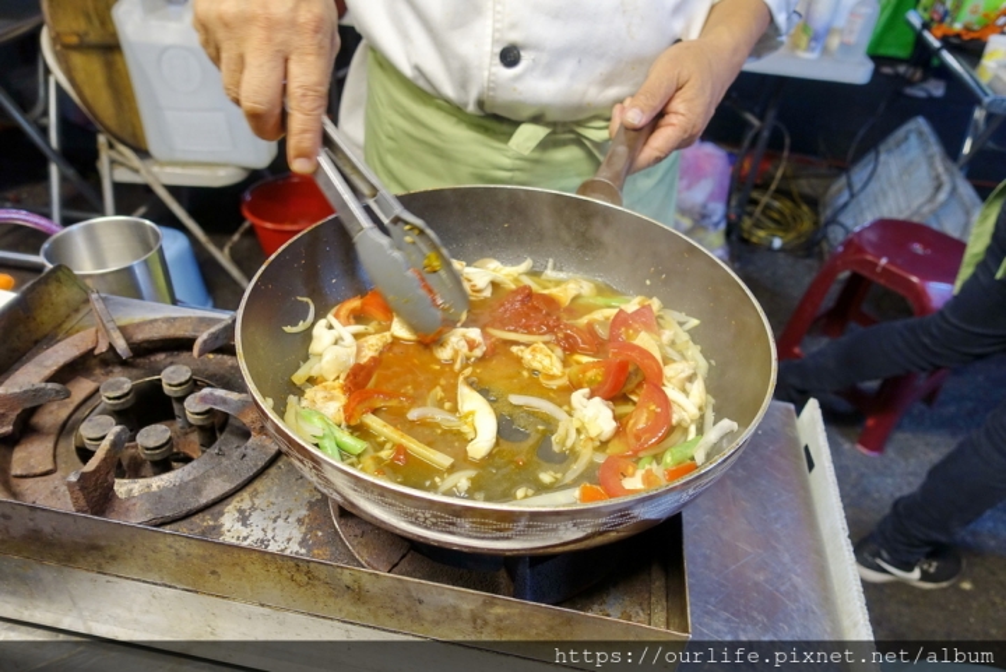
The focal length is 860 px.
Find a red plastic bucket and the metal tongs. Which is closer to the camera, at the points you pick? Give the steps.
Red plastic bucket: at (284, 208), depth ≈ 126.0 cm
Metal tongs: at (393, 250), depth ≈ 54.6 cm
Compare the depths: 54.6 < 126.0
Answer: metal tongs
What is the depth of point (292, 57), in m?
0.53
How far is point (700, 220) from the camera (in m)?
1.35
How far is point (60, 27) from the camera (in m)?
1.06
